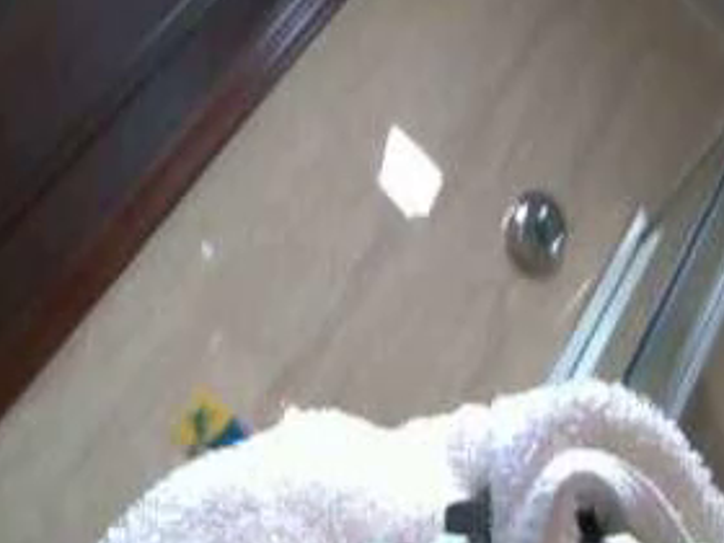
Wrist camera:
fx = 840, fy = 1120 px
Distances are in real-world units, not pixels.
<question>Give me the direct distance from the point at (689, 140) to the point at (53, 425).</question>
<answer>About 994 millimetres</answer>
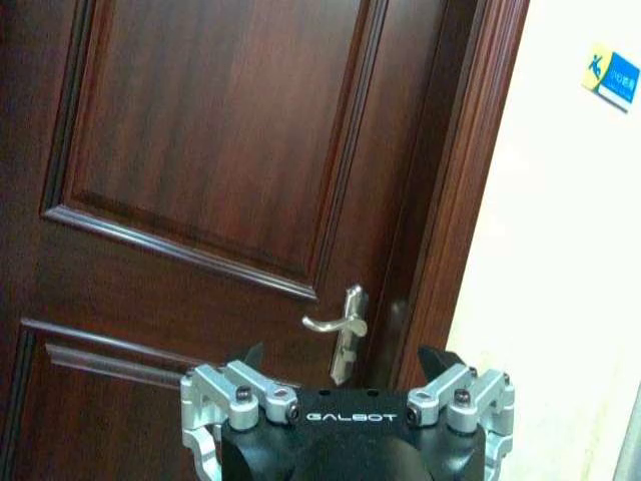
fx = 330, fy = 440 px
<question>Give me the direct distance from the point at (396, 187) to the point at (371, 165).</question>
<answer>About 56 millimetres</answer>
